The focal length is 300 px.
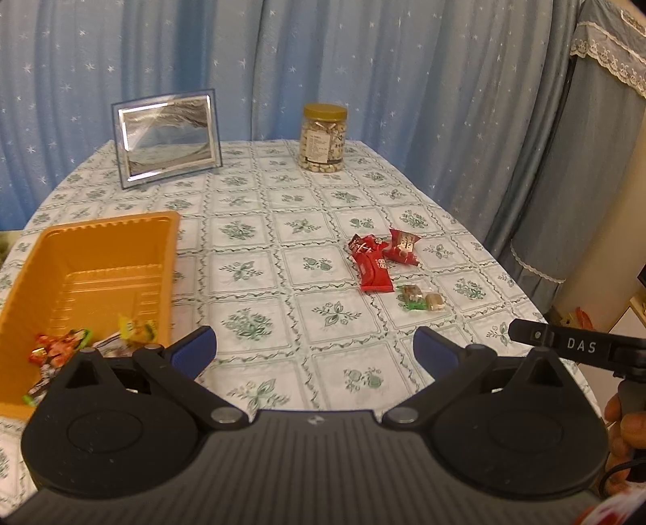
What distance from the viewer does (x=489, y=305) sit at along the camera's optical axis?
36.7 centimetres

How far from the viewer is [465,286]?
396 mm

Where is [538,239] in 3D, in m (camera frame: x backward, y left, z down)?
(-1.060, -0.987, -0.072)

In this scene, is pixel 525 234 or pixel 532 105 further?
pixel 525 234

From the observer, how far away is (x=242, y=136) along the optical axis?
786 mm

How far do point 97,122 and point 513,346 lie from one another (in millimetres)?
1067

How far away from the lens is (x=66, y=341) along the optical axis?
218mm

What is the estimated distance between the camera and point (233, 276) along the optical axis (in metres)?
0.370

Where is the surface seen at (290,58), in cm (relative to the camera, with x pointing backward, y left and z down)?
(-73.3, 7.2, -56.7)

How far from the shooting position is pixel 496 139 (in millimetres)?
1065

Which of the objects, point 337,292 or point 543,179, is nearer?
point 337,292

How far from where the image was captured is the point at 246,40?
2.019 ft

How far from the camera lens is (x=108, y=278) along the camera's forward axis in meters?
0.330

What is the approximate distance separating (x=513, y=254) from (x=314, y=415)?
1502mm

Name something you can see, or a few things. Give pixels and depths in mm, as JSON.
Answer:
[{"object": "orange tray", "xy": [121, 230], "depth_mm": 329}, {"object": "gold lid", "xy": [326, 112], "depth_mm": 574}]

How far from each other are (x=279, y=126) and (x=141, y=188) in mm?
478

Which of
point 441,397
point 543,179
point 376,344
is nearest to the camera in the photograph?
point 441,397

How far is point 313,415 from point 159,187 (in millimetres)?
584
